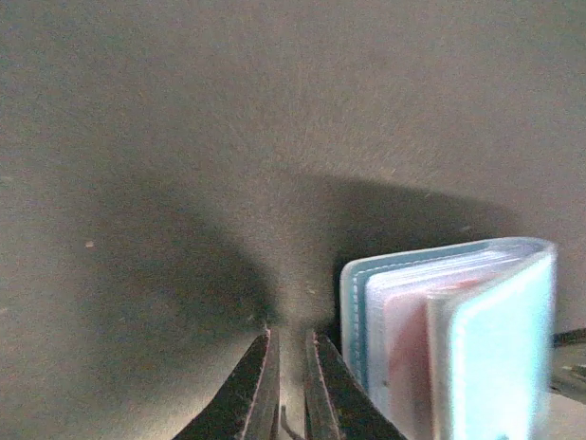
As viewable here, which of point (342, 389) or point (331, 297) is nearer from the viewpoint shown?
point (342, 389)

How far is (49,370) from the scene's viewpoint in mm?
90

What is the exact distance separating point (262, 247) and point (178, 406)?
0.163 feet

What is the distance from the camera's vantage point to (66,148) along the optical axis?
8.7cm

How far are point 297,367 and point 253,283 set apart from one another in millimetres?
31

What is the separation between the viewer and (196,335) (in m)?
0.102

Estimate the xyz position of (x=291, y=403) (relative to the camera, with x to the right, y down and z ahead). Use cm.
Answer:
(0.0, 5.7, 11.4)

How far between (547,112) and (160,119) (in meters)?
0.138

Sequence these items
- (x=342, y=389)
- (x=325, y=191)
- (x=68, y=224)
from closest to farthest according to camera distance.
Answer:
1. (x=342, y=389)
2. (x=68, y=224)
3. (x=325, y=191)

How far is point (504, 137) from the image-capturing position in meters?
0.134

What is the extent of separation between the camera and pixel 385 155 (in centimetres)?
11.7

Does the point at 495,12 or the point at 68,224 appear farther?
the point at 495,12

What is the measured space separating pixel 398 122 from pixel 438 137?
16 mm

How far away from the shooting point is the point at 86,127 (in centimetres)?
8.8

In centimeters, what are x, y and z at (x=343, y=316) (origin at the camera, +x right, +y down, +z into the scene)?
(1.6, 3.0, 11.5)

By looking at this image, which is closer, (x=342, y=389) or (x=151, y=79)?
(x=342, y=389)

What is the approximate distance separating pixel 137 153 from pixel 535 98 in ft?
0.455

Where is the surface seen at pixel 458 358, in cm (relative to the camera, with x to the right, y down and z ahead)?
(4.2, 3.6, 9.5)

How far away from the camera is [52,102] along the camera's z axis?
86 millimetres

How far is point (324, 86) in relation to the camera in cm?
10.8

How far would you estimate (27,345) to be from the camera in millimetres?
88

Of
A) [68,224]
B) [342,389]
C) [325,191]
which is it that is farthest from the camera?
[325,191]

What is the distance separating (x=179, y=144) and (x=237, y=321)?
51 millimetres
